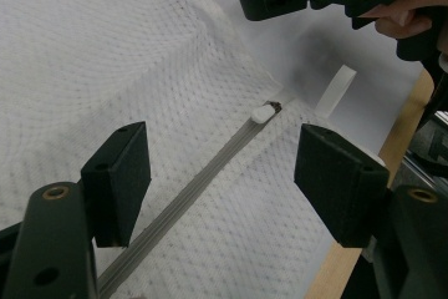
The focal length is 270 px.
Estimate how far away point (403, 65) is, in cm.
28.9
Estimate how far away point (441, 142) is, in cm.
136.0
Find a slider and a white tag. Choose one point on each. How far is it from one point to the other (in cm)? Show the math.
Slider: at (263, 113), depth ≈ 18.2 cm
White tag: at (336, 90), depth ≈ 19.2 cm
Offset across the image ≈ 5.8 cm
Depth offset = 19.2 − 18.2 = 1.0 cm
Distance = √(offset across the image² + depth offset²) = √(5.8² + 1.0²) = 5.9 cm
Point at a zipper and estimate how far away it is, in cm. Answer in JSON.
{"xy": [191, 192], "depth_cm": 16.7}
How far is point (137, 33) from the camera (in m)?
0.20
